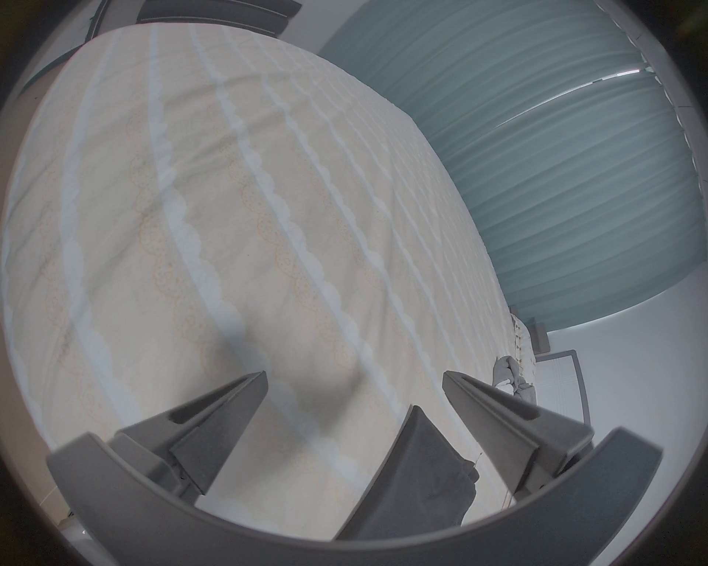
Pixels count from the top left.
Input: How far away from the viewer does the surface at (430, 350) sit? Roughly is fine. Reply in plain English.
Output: In camera coordinates, the surface at (430, 350) has a depth of 9 inches.
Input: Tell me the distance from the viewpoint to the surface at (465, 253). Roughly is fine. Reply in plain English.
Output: Looking through the camera, the surface at (465, 253) is about 21 inches away.
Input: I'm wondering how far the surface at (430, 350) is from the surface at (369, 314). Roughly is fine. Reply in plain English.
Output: The Euclidean distance from the surface at (369, 314) to the surface at (430, 350) measures 5 inches.
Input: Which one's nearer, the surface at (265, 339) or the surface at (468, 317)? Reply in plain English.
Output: Out of the surface at (265, 339) and the surface at (468, 317), closest to the camera is the surface at (265, 339).
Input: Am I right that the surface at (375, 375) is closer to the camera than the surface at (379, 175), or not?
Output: Yes
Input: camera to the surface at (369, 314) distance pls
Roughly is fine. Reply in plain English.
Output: From the viewpoint of this photo, the surface at (369, 314) is 7 inches away.
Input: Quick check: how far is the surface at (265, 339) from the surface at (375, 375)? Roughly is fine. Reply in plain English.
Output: The surface at (265, 339) and the surface at (375, 375) are 4 inches apart.
